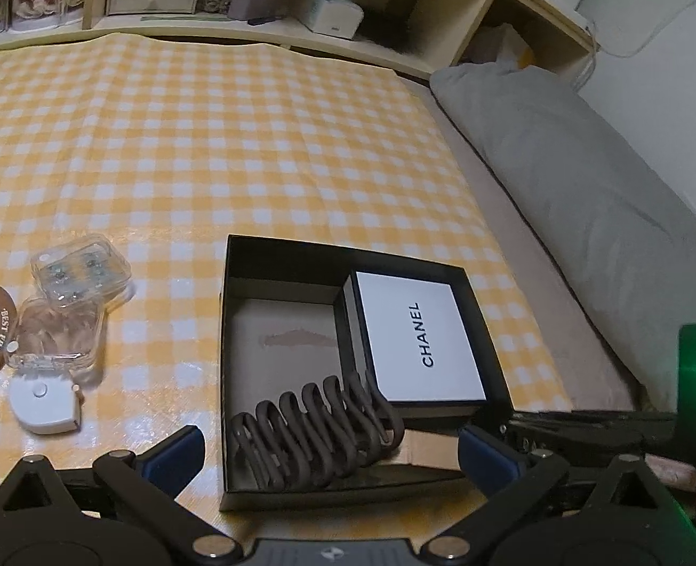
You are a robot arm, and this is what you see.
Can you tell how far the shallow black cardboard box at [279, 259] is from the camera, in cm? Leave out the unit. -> 29.1
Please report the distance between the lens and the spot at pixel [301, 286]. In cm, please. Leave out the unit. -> 31.6
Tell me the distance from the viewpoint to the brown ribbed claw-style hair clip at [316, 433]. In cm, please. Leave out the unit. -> 21.5
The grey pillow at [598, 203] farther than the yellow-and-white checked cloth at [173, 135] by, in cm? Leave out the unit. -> 8.8
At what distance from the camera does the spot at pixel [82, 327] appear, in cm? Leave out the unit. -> 23.3
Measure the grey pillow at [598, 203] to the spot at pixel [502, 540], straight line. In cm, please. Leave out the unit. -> 57.5
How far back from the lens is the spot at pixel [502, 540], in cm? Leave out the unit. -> 5.8
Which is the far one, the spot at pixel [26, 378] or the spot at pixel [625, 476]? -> spot at pixel [26, 378]
